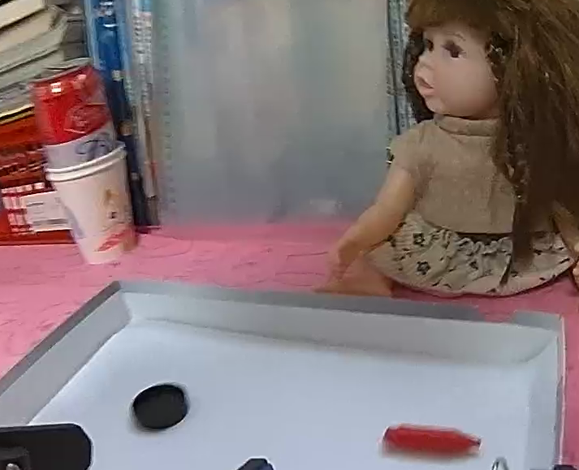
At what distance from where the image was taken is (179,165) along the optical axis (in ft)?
1.825

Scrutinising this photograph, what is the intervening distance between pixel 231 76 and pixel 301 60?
0.067 meters

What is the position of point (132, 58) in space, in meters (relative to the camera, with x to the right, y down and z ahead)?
(-0.152, -0.168, 0.545)

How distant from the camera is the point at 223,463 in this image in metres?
0.282

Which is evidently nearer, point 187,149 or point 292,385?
point 292,385

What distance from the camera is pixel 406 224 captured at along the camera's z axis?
0.429 metres

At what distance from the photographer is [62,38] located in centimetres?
53.1

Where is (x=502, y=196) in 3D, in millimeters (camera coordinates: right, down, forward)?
(138, -27, 380)

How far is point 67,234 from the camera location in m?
0.624

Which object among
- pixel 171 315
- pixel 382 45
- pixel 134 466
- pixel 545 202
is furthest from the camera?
pixel 382 45

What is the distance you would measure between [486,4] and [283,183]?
0.252m

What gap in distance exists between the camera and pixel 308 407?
12.25 inches

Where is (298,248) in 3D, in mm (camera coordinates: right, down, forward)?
(7, 11, 510)

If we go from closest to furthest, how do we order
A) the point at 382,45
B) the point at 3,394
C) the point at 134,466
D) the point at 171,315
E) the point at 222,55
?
the point at 134,466 → the point at 3,394 → the point at 171,315 → the point at 382,45 → the point at 222,55

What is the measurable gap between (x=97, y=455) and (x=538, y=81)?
31.8cm

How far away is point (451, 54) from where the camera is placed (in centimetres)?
36.3

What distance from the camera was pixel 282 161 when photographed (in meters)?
0.528

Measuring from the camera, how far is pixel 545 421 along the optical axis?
251 millimetres

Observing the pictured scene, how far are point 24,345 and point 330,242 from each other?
0.856 feet

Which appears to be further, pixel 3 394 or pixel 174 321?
pixel 174 321

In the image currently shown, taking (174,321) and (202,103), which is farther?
(202,103)

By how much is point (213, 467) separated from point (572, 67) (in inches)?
11.32

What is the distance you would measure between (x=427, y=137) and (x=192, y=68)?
246 mm
